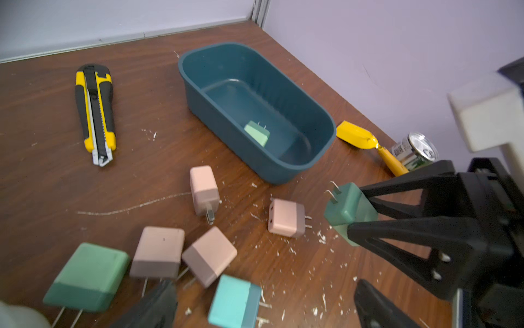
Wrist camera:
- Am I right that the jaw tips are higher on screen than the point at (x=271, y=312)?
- yes
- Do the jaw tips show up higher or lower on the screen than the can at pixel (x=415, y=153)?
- lower
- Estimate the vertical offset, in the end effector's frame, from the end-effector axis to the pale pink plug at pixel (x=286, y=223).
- 69mm down
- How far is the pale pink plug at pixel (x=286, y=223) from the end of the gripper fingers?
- 148mm
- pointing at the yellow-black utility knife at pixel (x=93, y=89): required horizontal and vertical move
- 230mm to the left and 77mm up
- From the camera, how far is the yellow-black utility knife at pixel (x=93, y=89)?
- 251mm
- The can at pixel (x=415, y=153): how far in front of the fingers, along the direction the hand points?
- 295mm
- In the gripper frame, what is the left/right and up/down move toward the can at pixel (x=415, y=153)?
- 315mm to the right and 38mm down
